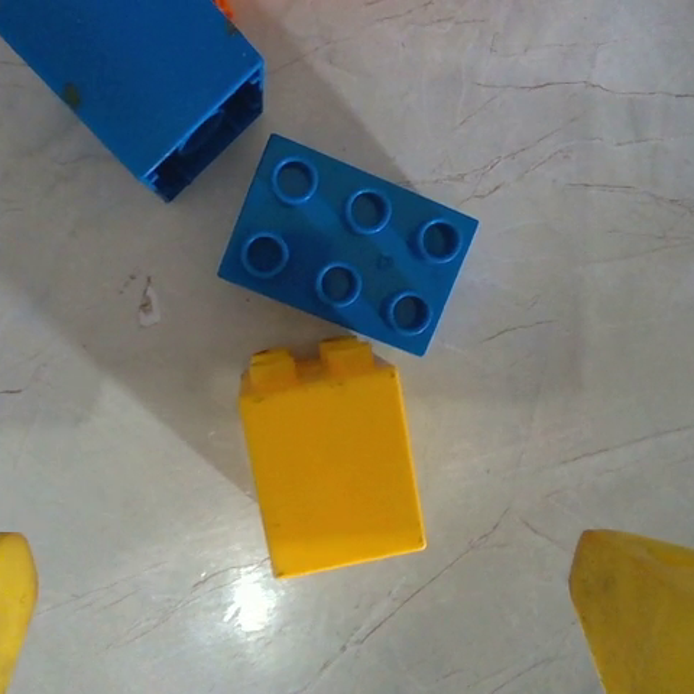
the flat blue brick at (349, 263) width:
3.1 cm
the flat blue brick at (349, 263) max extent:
4.7 cm
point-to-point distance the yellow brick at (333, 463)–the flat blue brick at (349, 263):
4.1 cm
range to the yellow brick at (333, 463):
11.1 cm
